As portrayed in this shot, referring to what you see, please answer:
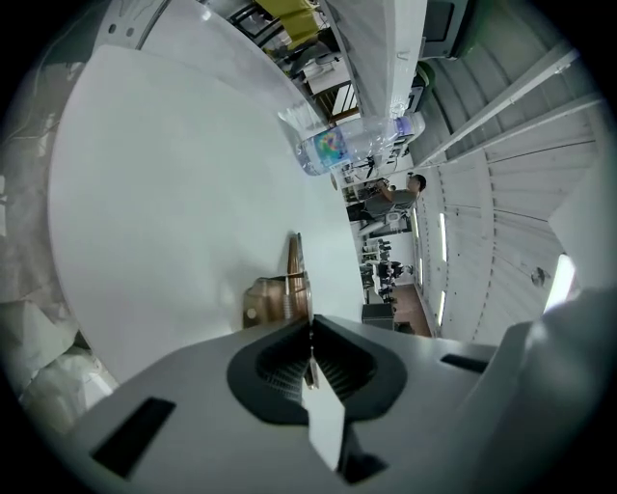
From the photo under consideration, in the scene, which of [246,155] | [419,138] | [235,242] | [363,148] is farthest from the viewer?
[419,138]

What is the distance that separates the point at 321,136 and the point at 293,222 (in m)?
0.153

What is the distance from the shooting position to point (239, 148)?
0.405ft

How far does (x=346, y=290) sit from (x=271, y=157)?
0.340 metres

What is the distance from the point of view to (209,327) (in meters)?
0.079

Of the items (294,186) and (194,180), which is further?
(294,186)

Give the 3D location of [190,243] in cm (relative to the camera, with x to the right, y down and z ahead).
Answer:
(-7.7, -0.2, 7.9)

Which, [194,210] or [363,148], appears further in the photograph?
[363,148]

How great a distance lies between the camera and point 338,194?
46.0 centimetres

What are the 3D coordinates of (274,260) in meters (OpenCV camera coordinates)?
(-0.036, 0.014, 0.149)

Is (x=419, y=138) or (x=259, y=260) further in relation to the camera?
(x=419, y=138)

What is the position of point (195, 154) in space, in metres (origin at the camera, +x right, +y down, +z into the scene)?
(-0.087, -0.070, 0.083)

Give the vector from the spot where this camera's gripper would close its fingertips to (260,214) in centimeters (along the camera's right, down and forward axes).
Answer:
(-5.7, -8.6, 3.1)

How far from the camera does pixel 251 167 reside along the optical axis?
0.445 feet

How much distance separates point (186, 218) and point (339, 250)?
0.328 meters

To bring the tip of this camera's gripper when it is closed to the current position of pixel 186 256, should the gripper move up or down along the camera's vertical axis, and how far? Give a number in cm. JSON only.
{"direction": "up", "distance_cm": 4.8}

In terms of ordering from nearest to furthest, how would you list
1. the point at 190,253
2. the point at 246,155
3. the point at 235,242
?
the point at 190,253
the point at 235,242
the point at 246,155

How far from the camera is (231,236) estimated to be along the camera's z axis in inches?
4.26

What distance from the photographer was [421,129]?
0.554 metres

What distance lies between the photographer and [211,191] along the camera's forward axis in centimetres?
9.6

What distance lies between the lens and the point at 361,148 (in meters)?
0.198

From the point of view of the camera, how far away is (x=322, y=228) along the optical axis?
283mm

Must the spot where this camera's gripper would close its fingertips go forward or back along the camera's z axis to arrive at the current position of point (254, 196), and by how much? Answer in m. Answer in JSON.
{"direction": "forward", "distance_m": 0.026}

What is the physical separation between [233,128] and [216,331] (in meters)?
0.185

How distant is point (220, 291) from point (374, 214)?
189.1 cm

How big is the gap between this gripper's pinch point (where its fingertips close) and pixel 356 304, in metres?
0.393

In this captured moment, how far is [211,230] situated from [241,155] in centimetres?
8.5
